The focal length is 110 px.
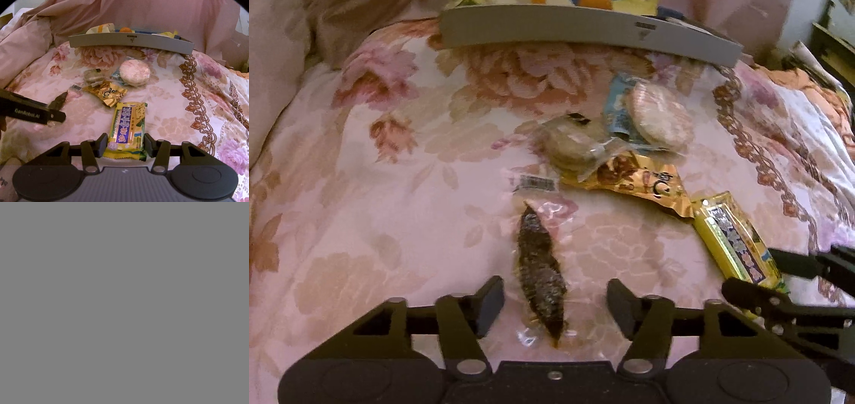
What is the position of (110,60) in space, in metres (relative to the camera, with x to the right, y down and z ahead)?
(-0.041, -0.135, 0.306)

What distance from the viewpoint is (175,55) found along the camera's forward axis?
0.27 m

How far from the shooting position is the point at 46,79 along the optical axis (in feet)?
0.90

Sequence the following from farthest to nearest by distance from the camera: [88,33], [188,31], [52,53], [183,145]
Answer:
[188,31] > [52,53] > [88,33] > [183,145]

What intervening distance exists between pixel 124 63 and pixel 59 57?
9.70 inches

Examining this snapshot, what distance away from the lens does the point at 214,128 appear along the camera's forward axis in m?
0.17

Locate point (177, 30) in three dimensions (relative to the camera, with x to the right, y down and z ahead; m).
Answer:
(0.256, -0.382, 0.433)

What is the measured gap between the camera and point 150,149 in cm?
9.9

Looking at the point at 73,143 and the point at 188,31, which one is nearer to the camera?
the point at 73,143

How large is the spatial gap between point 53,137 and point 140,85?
0.20 meters

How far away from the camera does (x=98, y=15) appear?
1.250ft

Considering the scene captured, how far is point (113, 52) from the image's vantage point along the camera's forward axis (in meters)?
0.30

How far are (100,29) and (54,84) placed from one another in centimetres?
20.0

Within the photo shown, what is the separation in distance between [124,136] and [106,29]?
288 millimetres

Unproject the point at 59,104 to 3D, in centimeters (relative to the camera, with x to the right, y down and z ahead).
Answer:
(-13.3, -0.6, 20.8)

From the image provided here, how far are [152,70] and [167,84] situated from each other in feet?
0.20

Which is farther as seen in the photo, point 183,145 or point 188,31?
point 188,31

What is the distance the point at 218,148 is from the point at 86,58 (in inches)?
15.89

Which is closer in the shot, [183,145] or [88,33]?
[183,145]

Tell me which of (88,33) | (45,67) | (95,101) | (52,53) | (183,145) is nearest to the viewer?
(183,145)

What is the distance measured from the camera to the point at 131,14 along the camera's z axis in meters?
0.42

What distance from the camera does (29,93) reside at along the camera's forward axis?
0.741 feet

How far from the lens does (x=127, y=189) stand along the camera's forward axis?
0.138 ft
